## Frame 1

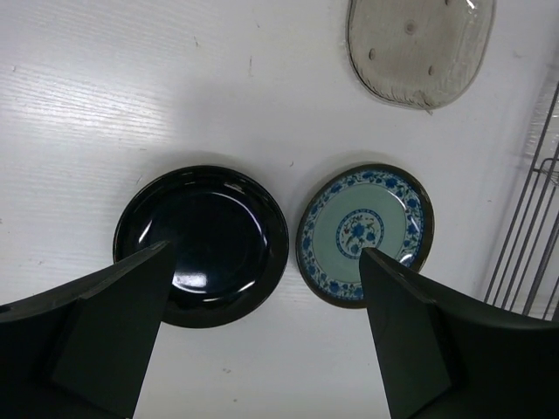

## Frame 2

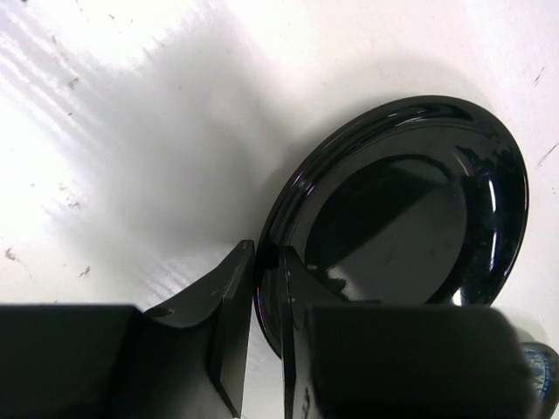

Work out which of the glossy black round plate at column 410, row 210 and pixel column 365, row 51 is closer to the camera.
Pixel column 365, row 51.

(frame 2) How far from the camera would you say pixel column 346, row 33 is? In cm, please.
13.5 cm.

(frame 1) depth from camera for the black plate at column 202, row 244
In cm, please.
30.7 cm.

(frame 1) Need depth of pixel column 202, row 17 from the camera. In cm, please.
26.9 cm.

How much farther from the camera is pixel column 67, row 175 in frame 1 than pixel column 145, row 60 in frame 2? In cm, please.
15.3 cm.

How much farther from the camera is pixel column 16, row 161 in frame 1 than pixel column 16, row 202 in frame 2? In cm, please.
13.9 cm.

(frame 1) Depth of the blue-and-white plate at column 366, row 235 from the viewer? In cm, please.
35.3 cm.

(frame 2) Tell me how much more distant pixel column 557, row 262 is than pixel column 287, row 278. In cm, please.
12.8 cm.

